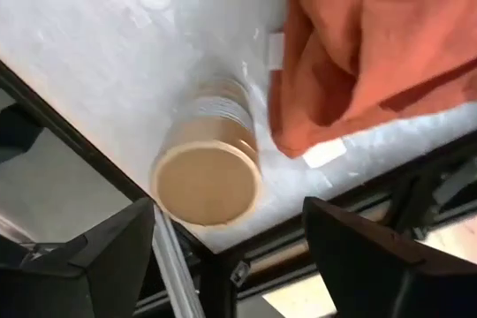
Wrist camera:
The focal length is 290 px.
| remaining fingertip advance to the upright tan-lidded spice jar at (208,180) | 4 cm |
